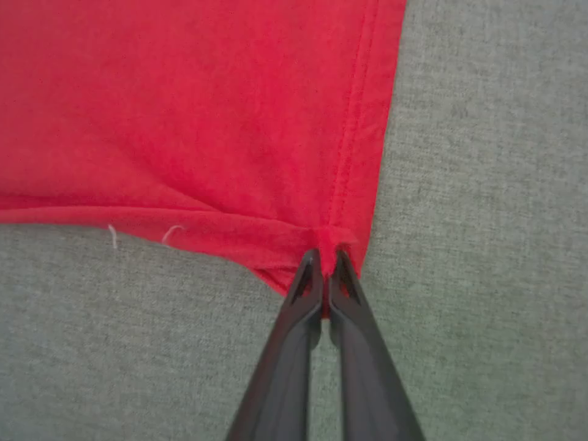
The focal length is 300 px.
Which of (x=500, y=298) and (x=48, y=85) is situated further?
(x=48, y=85)

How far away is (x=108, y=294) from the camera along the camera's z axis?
4.69 inches

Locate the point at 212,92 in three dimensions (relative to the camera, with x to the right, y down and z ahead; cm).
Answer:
(-3.2, -5.0, 12.2)

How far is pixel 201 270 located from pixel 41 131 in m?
0.083

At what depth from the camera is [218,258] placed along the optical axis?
0.383 feet

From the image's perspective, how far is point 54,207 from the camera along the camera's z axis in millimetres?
120

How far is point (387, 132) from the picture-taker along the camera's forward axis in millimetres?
116

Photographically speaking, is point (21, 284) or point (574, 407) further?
point (21, 284)

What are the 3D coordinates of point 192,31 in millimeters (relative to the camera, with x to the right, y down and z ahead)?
(-41, -77, 126)

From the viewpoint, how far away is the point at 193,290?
0.117 metres

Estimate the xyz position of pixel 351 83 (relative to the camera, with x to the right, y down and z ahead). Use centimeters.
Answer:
(2.2, -5.4, 11.6)

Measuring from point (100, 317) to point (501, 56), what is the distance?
0.631 ft

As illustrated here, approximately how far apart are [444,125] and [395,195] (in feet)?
0.114

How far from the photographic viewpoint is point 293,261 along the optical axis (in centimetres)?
10.9

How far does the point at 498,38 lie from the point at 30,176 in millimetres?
199

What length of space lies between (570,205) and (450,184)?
49mm

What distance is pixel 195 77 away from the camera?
0.124m

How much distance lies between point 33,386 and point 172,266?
0.071m

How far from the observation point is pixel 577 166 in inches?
4.24

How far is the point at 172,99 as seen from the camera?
12.3 centimetres
